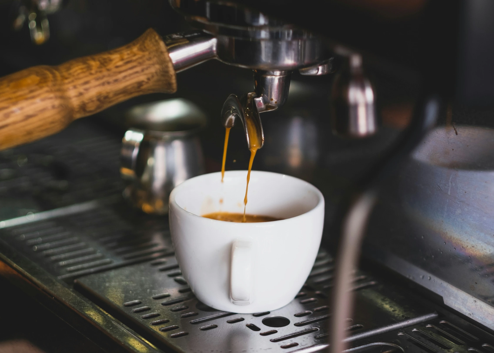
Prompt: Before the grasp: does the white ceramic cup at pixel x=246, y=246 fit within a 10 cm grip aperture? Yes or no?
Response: yes

